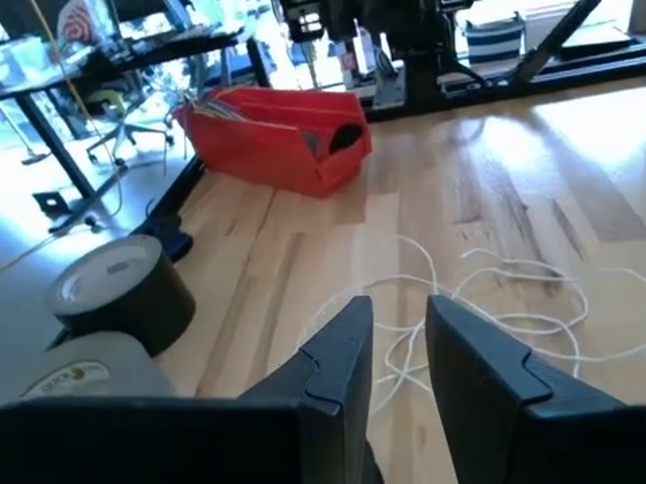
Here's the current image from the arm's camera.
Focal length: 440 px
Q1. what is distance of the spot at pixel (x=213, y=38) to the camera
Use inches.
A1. approx. 79.6 in

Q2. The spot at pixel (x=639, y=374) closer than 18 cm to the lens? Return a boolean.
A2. false

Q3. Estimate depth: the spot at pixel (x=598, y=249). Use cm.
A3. approx. 37.6 cm

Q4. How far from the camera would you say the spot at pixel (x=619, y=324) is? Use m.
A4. approx. 0.314 m

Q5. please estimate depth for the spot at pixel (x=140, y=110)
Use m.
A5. approx. 3.412 m

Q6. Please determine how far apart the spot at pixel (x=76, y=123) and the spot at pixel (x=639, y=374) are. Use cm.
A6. approx. 372.7 cm

